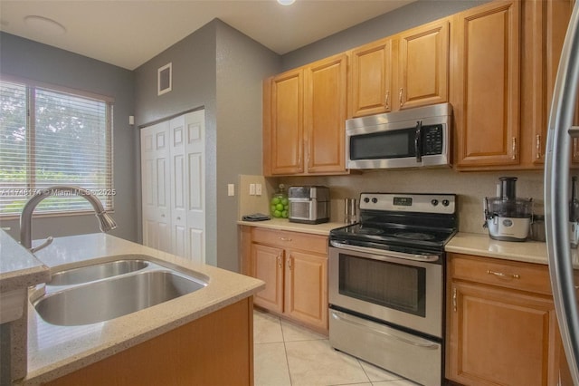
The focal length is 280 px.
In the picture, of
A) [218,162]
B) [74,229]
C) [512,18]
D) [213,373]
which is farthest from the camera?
[74,229]

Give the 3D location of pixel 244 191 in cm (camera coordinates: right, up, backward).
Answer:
(-44, 1, -273)

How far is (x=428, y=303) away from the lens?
1.65 m

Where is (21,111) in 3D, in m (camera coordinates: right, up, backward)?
(-2.64, 0.80, -2.72)

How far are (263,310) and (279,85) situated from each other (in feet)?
7.30

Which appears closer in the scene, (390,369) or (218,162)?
(390,369)

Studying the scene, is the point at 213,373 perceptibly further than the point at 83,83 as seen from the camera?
No

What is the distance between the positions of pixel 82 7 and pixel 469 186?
134 inches

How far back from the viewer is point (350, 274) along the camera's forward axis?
1971 mm

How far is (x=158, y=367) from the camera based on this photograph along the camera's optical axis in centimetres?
72

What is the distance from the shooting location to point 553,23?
154cm

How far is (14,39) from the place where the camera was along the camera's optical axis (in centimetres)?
267

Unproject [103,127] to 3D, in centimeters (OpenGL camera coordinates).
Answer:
(-222, 78, -331)

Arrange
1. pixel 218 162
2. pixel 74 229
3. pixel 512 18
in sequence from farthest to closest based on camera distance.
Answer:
pixel 74 229 > pixel 218 162 > pixel 512 18

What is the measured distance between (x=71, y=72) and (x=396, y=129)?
135 inches

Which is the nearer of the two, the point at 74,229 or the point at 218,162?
the point at 218,162

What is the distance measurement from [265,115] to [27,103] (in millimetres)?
2361

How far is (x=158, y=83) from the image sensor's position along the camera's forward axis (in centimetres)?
312

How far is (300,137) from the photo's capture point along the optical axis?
261 centimetres

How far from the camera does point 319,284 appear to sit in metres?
2.17

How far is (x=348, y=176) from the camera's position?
2605 mm

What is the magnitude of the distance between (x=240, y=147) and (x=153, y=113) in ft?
4.32

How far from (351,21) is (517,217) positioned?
81.4 inches
